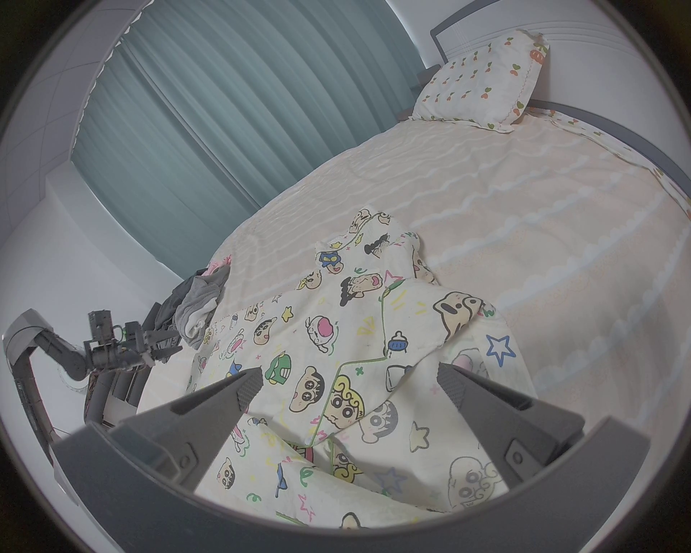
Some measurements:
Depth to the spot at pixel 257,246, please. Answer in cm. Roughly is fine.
64 centimetres
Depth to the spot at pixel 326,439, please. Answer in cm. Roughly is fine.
14 centimetres
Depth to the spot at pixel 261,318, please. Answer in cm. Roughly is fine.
31 centimetres
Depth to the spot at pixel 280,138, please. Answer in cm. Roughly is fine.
115 centimetres
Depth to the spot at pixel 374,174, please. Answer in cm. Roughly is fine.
49 centimetres
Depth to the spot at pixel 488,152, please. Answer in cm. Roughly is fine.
27 centimetres
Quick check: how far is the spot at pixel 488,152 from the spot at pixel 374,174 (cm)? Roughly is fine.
30 centimetres
